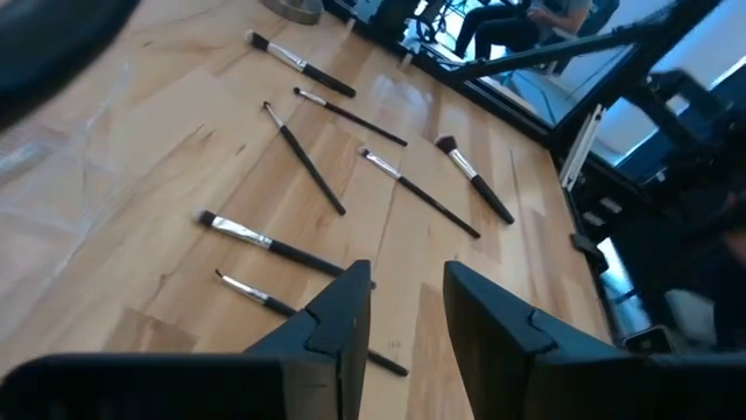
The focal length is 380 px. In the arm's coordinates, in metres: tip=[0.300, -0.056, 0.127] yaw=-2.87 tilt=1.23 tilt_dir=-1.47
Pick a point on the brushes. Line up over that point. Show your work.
Brushes: pixel (297, 154)
Spot straight below the gripper: below the image
Offset right in the image ≈ -0.030 m
Offset up in the image ≈ 0.228 m
Image right, in the arm's axes = (cos(yaw), sin(yaw)) = (cos(-2.87), sin(-2.87)) = (-0.963, -0.268)
Image up, in the arm's axes = (-sin(yaw), cos(yaw)) = (0.268, -0.963)
Move = offset right * image right + offset up * image up = -0.030 * (-0.963, -0.268) + 0.228 * (0.268, -0.963) = (0.090, -0.212) m
Goal = tip + move = (0.300, -0.056) + (0.090, -0.212) = (0.390, -0.268) m
Distance to move = sqrt(0.090^2 + (-0.212)^2) = 0.230 m
Lined up before moving (within 0.02 m)? 0.230 >= 0.02, so no
